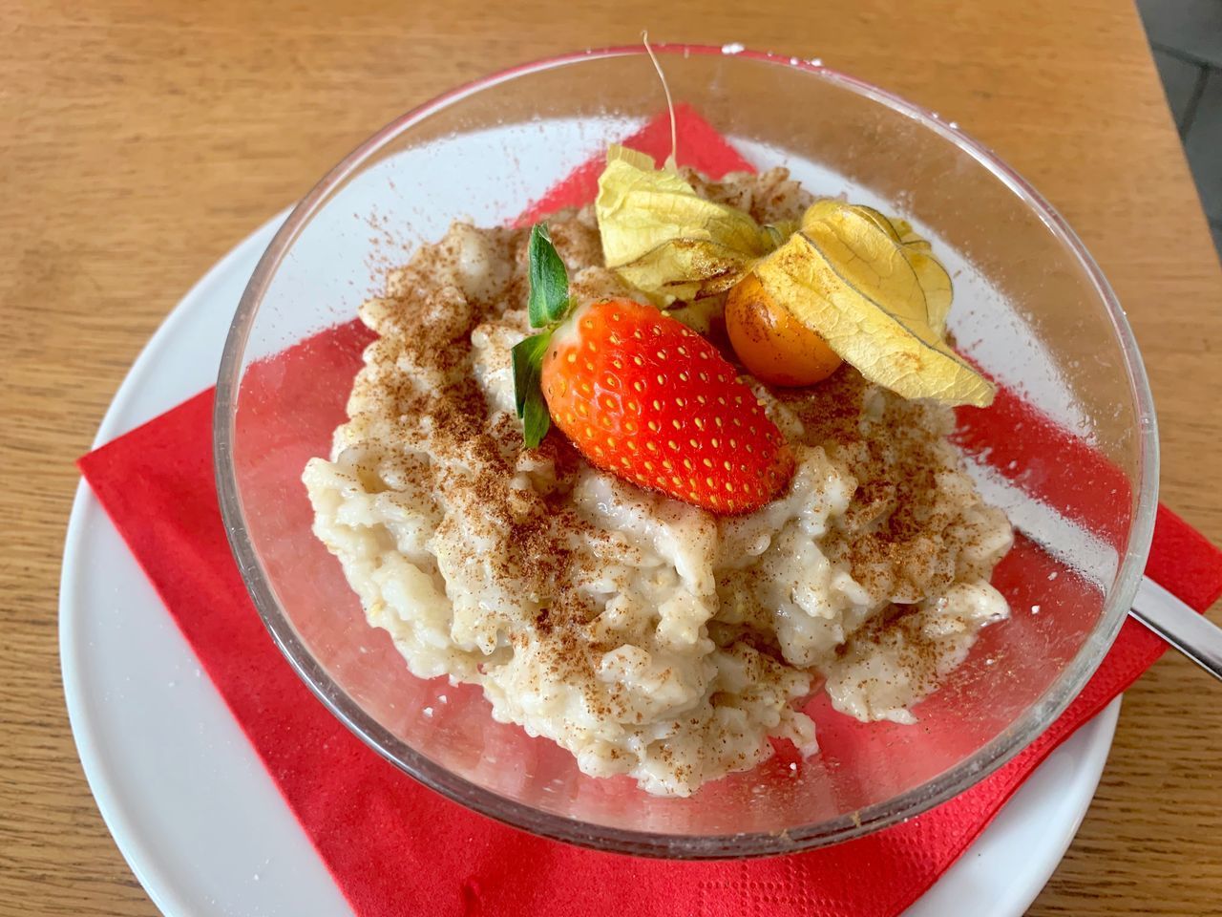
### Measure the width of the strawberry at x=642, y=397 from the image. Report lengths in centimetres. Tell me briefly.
2.5 cm

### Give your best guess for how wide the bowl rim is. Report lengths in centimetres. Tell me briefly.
roughly 13.5 cm

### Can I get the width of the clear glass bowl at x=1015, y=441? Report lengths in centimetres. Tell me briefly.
Roughly 15.9 cm.

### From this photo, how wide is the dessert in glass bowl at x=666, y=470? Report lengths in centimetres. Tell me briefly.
Close to 10.7 cm.

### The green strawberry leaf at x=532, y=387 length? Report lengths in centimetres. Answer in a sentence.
It comes to about 3.0 cm.

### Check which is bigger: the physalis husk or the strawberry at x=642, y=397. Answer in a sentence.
It'd be the physalis husk.

